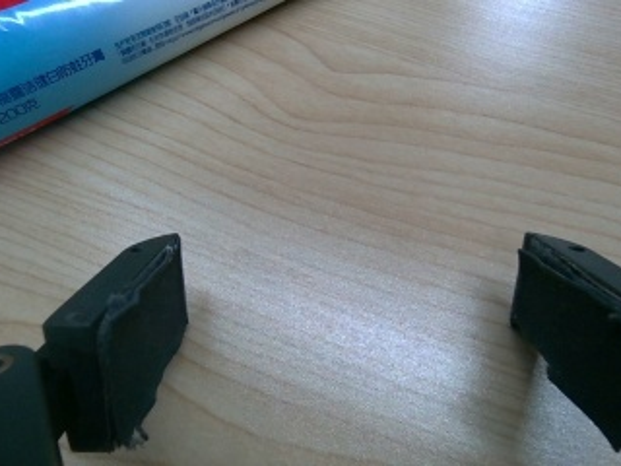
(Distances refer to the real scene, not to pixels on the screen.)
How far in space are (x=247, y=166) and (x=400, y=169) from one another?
0.046 m

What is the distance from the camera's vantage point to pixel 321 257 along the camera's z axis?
4.42 inches

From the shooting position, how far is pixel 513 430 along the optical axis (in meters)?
0.092

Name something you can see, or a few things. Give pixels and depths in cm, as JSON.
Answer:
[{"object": "tube", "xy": [47, 59], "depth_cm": 11.5}]

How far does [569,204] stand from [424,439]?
0.077m

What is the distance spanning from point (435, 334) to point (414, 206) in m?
0.036

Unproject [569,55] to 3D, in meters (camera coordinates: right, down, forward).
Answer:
(0.092, -0.063, 0.148)

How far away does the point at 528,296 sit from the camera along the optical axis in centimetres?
8.3

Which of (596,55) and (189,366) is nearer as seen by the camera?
(189,366)

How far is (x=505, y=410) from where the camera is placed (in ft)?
0.308

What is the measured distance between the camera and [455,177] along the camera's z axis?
0.124 metres

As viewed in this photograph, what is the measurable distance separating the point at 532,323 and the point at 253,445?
64 millimetres

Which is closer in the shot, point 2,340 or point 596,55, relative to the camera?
point 2,340

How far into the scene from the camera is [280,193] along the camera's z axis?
12.2 centimetres

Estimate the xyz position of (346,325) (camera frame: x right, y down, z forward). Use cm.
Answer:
(0.9, 2.3, 10.4)

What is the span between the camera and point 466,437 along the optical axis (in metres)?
0.091

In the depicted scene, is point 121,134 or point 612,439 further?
point 121,134

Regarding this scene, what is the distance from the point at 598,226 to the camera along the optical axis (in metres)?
0.116
